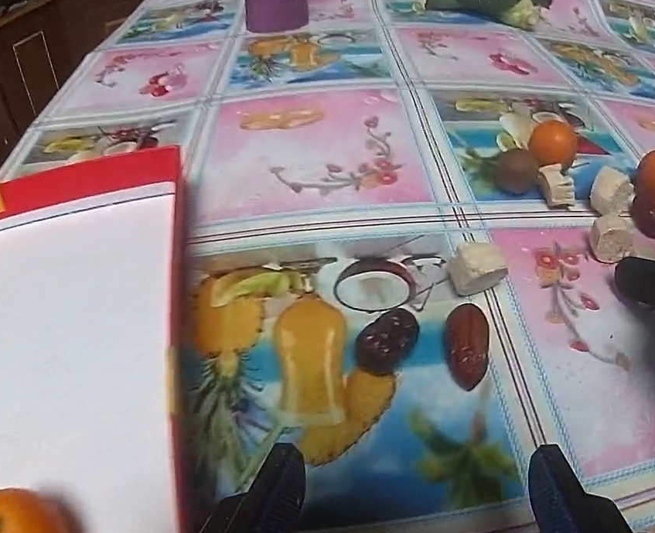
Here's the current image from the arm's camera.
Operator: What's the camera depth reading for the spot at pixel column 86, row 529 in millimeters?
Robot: About 128 mm
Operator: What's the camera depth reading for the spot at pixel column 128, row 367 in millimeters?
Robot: About 173 mm
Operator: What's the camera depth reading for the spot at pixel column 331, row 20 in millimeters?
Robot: About 451 mm
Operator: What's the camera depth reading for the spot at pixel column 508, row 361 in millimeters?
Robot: About 170 mm
